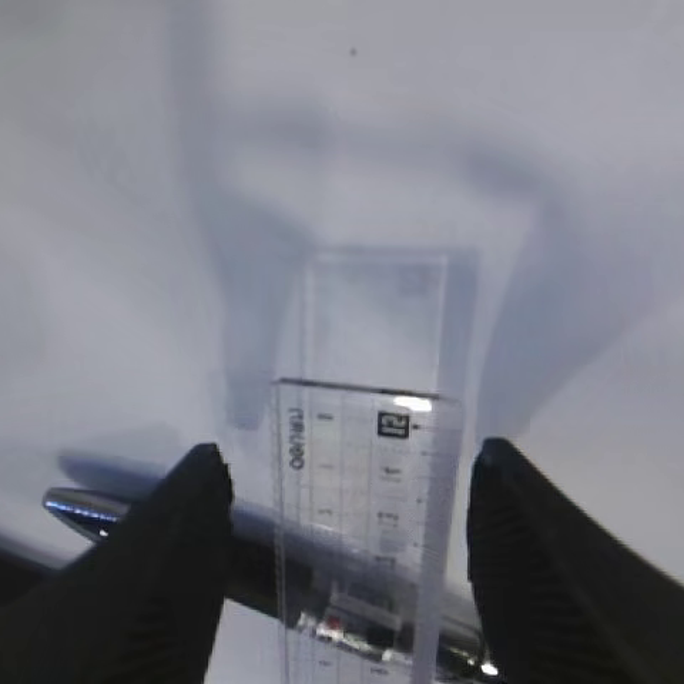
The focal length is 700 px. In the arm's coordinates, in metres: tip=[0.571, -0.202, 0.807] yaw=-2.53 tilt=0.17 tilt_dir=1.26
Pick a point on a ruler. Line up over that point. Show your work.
Ruler: pixel (361, 486)
Going straight down, the gripper lands at: (343, 461)
Gap right in the picture ≈ 0.004 m
Gap up in the picture ≈ 0.002 m
Picture right, in the arm's axes = (cos(yaw), sin(yaw)) = (cos(-2.53), sin(-2.53)) = (-0.819, -0.574)
Picture up, in the arm's axes = (-sin(yaw), cos(yaw)) = (0.574, -0.819)
Move = gap right × picture right + gap up × picture up = 0.004 × (-0.819, -0.574) + 0.002 × (0.574, -0.819) = (-0.002, -0.004) m
Goal = tip + move = (0.571, -0.202) + (-0.002, -0.004) = (0.569, -0.206) m
Length of the move = √((-0.002)² + (-0.004)²) = 0.004 m
Already lined up (within 0.02 m)? 0.004 < 0.02, so yes
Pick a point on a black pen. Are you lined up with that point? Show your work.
Black pen: pixel (257, 573)
Going straight down, the gripper lands at: (343, 461)
Gap right in the picture ≈ -0.016 m
Gap up in the picture ≈ -0.029 m
Picture right, in the arm's axes = (cos(yaw), sin(yaw)) = (cos(-2.53), sin(-2.53)) = (-0.819, -0.574)
Picture up, in the arm's axes = (-sin(yaw), cos(yaw)) = (0.574, -0.819)
Move = gap right × picture right + gap up × picture up = -0.016 × (-0.819, -0.574) + (-0.029) × (0.574, -0.819) = (-0.004, 0.033) m
Goal = tip + move = (0.571, -0.202) + (-0.004, 0.033) = (0.567, -0.169) m
Length of the move = √((-0.004)² + 0.033²) = 0.033 m
Lined up (within 0.02 m)? 0.033 ≥ 0.02, so no
